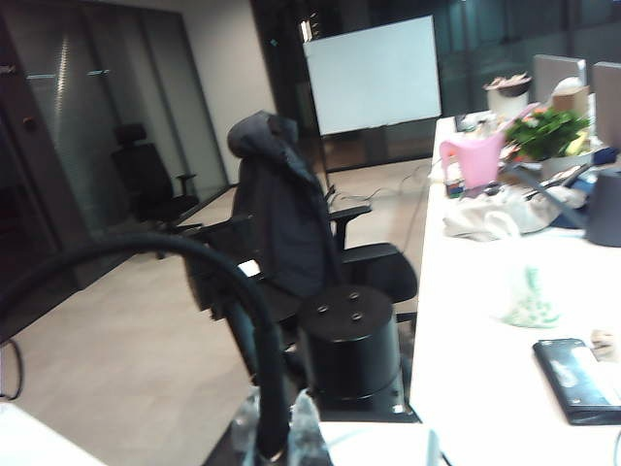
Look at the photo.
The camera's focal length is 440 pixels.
Distance from camera: which is greater, the point at x=550, y=142 or the point at x=414, y=88?
the point at x=414, y=88

From this vantage point, how far off is the point at x=384, y=219 in meters?
3.71 m

Would the point at x=222, y=354 be farther from the viewpoint than the point at x=125, y=134? Reply YES or NO.
NO

Which is closer to the camera if you compare the point at x=138, y=195 and the point at x=339, y=215?
the point at x=339, y=215

dist the point at x=125, y=134 to the point at x=550, y=142 in meters?
3.82 m

How much distance lies between the point at x=222, y=354 and the point at x=384, y=219, point to point in meters?
1.85 m

